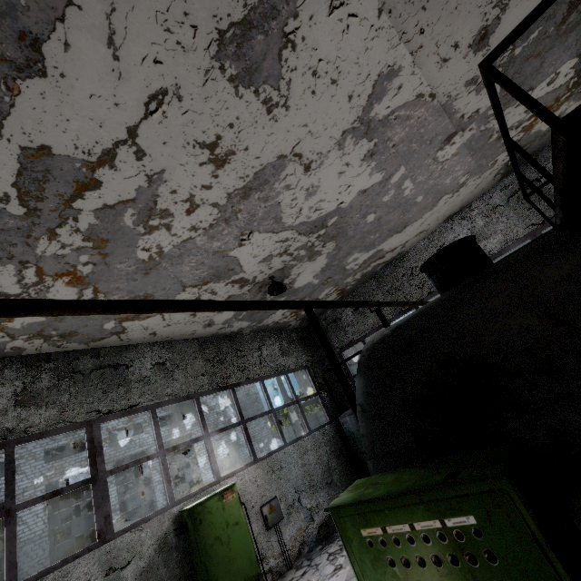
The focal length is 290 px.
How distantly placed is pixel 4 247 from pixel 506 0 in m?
8.02

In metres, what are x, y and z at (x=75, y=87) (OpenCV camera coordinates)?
(-2.24, -2.12, 3.03)

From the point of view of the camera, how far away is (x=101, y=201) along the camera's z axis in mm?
4242

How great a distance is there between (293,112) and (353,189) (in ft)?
8.39

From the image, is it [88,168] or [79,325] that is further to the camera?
[79,325]

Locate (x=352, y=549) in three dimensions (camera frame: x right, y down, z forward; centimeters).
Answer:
(44, 183, 205)

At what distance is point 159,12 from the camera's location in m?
2.80

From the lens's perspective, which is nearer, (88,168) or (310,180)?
(88,168)

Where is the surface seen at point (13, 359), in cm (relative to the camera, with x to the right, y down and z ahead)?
(-625, 154, 654)

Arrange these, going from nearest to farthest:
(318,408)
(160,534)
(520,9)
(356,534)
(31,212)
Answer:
(356,534)
(31,212)
(520,9)
(160,534)
(318,408)

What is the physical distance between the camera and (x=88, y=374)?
23.9 feet

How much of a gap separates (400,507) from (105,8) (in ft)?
15.3

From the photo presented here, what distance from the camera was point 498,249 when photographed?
901 centimetres

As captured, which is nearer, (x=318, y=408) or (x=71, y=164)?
(x=71, y=164)

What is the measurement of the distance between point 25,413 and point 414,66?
32.1 ft

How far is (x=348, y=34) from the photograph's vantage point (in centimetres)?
366

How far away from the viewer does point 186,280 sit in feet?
22.4

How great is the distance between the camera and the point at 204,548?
21.0 ft

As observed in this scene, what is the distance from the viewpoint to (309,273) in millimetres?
9172

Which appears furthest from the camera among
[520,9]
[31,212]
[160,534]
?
[160,534]

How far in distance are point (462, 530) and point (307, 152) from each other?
506 cm

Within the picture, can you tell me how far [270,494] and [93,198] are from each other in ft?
28.7

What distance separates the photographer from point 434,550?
1.69m
